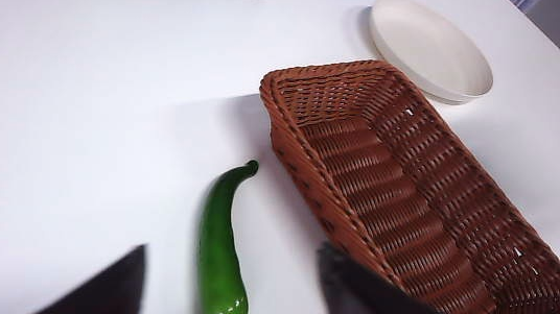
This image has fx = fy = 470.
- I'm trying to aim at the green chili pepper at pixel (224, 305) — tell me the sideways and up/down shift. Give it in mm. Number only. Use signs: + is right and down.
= -6, 119
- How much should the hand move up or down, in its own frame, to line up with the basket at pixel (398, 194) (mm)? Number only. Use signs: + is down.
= 114
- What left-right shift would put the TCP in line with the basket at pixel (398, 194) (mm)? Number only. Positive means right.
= 157
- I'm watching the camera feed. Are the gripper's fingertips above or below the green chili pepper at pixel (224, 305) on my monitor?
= above
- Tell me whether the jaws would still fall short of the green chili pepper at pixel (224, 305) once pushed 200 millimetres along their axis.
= no
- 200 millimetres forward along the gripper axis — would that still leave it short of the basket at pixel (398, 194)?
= yes
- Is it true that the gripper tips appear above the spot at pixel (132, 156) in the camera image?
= no
